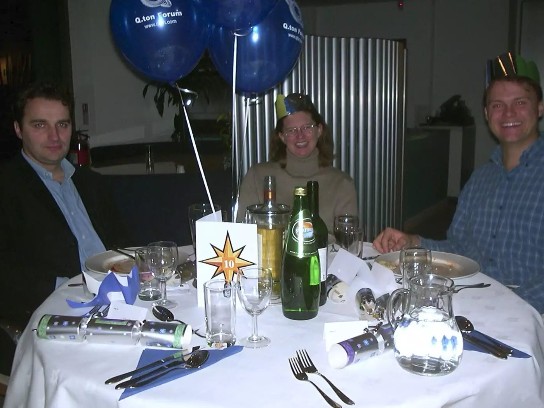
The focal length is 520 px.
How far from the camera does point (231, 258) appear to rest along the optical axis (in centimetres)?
130

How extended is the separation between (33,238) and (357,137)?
107 inches

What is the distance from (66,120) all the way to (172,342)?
1425 millimetres

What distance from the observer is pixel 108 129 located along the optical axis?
4.65m

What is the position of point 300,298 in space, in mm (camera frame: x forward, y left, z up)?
(1269, -70, -233)

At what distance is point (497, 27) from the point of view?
743cm

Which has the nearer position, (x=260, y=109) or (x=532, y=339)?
(x=532, y=339)

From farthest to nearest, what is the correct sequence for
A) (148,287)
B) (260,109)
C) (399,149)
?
(399,149) → (260,109) → (148,287)

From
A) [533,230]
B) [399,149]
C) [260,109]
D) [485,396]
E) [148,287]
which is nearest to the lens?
[485,396]

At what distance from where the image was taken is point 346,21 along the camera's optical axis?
845 cm

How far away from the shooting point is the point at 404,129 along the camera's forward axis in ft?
15.1

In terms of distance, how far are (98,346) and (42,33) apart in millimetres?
3749

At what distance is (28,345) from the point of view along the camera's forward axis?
1239mm

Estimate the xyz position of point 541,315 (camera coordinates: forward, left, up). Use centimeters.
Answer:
(168, -88, -37)

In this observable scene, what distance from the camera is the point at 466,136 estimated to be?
7197 millimetres

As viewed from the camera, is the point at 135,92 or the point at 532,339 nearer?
the point at 532,339

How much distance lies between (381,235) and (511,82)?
2.62 feet

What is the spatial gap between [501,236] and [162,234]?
1.77 metres

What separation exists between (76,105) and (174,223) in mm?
2109

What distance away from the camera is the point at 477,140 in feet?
25.3

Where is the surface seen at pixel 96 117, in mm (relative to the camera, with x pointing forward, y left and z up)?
(4546, 1529, 756)

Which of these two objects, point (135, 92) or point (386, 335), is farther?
point (135, 92)

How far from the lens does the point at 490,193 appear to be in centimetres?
203
